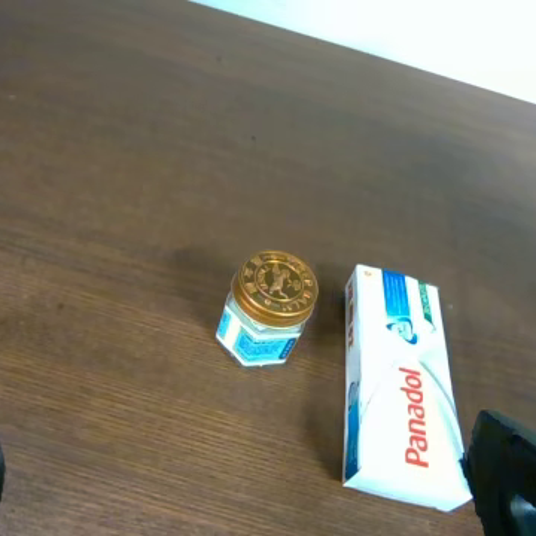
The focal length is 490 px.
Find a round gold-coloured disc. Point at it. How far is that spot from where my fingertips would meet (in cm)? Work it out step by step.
Where the fingertips would meet: at (235, 439), depth ≈ 9.5 cm
Round gold-coloured disc: at (276, 282), depth ≈ 22.5 cm
Forward = object depth - fingertip depth = 22.5 - 9.5 = 13.0 cm
Right of the fingertips ≈ 1.8 cm
Down from the fingertips ≈ -2.7 cm
Straight-line distance = √(forward² + right² + down²) = √(13.0² + 1.8² + (-2.7)²) = 13.4 cm
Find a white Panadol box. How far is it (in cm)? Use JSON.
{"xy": [402, 429], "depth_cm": 21.6}
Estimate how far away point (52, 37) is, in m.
0.43
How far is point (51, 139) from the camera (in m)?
0.34
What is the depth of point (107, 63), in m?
0.42
